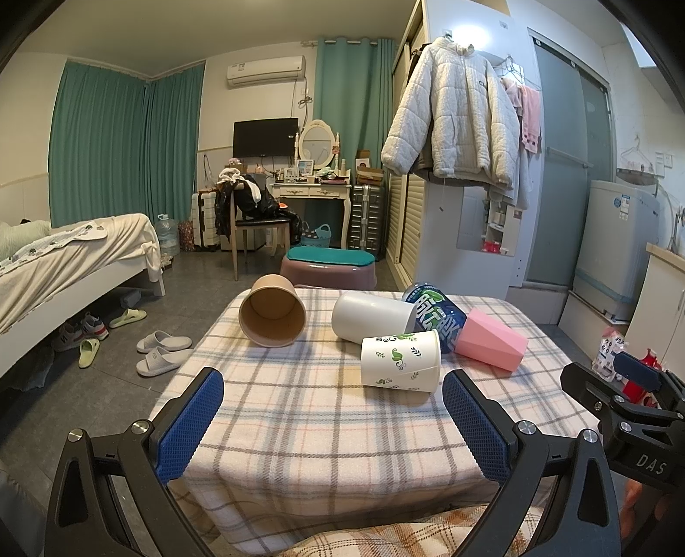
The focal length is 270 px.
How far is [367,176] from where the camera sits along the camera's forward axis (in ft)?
7.60

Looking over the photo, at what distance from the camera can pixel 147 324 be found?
1205mm

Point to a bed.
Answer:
(60, 267)

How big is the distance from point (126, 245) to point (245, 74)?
2290 millimetres

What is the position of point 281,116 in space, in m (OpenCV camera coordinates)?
(-0.635, -1.754, 2.447)

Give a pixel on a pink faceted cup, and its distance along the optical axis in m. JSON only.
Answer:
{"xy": [492, 341], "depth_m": 0.300}

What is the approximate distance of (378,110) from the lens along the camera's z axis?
2385 millimetres

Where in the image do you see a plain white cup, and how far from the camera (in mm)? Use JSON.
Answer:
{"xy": [373, 318], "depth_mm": 341}

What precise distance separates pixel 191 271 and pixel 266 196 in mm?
926

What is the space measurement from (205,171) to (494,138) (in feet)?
9.73

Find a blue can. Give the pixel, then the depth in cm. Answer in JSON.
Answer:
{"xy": [436, 317], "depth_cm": 33.9}

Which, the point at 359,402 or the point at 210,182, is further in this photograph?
the point at 210,182

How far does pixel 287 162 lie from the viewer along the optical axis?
2.62 meters

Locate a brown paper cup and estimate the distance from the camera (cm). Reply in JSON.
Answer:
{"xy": [273, 317], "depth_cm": 40.7}

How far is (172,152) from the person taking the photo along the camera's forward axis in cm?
262.6

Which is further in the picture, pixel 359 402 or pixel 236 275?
pixel 236 275

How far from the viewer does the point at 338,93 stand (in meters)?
2.35

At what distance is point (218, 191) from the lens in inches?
71.39

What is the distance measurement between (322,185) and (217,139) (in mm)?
1496

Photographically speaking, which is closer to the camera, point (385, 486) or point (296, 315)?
point (385, 486)

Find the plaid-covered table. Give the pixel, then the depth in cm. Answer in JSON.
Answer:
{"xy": [325, 423], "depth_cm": 23.0}

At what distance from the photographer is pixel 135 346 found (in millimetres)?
1011

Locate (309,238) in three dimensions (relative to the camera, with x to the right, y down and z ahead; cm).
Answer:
(-26.9, -32.8, 214.4)
